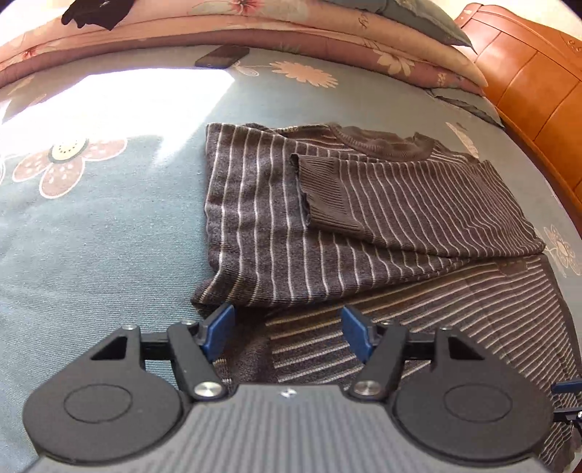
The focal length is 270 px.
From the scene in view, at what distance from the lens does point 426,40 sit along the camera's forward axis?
0.590 m

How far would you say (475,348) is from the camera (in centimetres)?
7.2

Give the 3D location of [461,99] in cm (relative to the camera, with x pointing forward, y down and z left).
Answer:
(71.9, -52.3, -62.0)

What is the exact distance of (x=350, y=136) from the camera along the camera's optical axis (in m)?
0.351

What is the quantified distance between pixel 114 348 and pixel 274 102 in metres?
0.397

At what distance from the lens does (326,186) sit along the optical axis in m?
0.267

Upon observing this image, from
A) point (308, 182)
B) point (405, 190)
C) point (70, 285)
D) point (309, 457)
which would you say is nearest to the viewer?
point (309, 457)

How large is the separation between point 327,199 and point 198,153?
0.481ft

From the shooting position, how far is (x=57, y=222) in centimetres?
18.7

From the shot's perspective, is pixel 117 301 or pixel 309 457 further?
pixel 117 301

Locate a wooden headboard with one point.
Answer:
(535, 80)

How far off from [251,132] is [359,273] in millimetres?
185

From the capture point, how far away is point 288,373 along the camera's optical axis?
0.165 meters

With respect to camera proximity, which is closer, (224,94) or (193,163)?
(193,163)

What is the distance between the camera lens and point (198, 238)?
211mm

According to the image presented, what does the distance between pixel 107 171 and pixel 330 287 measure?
0.822ft

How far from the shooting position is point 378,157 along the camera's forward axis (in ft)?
1.121

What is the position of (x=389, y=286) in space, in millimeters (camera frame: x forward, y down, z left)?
(226, 36, -89)
